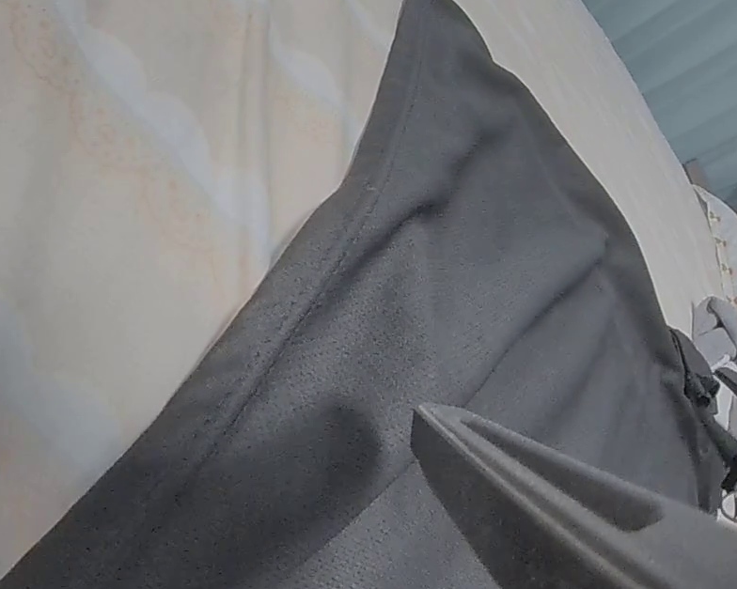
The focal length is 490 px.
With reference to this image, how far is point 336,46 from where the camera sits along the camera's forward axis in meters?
0.196

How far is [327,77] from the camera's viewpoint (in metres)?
0.185

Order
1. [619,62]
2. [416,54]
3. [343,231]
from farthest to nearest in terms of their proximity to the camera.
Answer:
1. [619,62]
2. [416,54]
3. [343,231]

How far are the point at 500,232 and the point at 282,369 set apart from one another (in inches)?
5.81

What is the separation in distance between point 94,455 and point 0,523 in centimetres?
2.4

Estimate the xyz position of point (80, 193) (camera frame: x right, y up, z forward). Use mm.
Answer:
(-67, 22, 100)

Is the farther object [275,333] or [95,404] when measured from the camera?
[275,333]

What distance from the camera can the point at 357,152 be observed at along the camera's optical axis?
0.601 ft

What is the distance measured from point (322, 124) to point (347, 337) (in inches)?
3.14

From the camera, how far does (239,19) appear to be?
0.155m

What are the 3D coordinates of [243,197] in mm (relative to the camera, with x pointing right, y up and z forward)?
(-36, 28, 139)

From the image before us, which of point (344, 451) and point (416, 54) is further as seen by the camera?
point (416, 54)

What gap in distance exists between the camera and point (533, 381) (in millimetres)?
235

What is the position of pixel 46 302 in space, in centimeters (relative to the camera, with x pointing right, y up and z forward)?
(-6.8, -0.4, 9.1)

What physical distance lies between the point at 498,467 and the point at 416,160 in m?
0.139

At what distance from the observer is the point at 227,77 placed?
5.69 inches

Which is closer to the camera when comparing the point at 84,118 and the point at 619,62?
the point at 84,118

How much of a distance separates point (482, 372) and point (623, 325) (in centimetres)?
22.7

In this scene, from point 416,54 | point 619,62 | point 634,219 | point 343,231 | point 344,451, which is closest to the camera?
point 344,451

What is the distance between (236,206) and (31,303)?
6.6 centimetres

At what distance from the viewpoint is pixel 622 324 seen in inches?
14.52

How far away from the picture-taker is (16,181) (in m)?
0.088

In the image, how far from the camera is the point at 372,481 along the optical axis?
0.142 m
